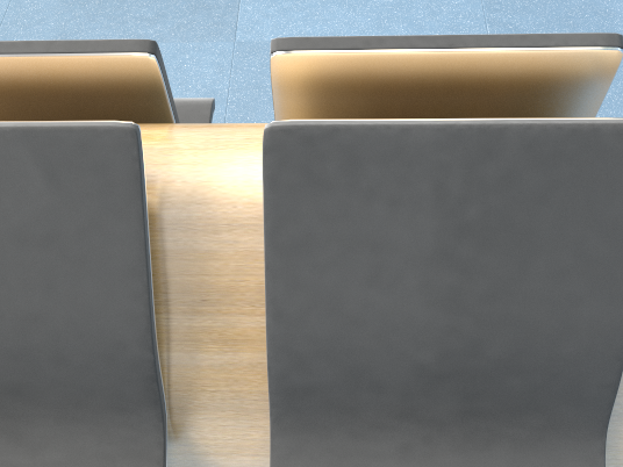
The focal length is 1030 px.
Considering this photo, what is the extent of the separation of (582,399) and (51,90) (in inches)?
35.6

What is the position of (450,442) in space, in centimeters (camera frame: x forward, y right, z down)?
(154, 20, 31)

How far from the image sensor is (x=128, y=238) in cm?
139

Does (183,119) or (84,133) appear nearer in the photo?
(84,133)

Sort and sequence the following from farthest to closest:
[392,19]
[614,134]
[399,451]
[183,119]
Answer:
[392,19] → [183,119] → [399,451] → [614,134]

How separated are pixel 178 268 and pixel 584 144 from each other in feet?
1.89

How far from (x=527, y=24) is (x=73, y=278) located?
205 centimetres

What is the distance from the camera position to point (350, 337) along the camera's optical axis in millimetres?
1436

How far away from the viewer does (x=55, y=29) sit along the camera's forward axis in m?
3.12

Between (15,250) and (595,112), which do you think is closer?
(15,250)

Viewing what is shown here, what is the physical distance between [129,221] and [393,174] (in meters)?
0.36

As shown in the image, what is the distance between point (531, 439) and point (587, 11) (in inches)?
75.8

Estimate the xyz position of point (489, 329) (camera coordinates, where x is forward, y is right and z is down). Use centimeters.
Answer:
(143, 24, 13)

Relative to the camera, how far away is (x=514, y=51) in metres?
1.46

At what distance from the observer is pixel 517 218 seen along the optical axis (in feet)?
4.48

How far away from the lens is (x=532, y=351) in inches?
56.7

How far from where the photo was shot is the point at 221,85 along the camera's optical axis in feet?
9.51

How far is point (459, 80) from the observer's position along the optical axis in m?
1.52

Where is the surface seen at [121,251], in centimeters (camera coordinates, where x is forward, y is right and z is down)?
(139, -26, 2)

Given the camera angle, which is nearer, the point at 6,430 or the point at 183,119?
the point at 6,430

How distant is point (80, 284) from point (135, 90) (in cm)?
32

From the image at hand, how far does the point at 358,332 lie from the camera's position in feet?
4.70

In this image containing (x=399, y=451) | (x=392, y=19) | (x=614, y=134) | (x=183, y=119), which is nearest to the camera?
(x=614, y=134)
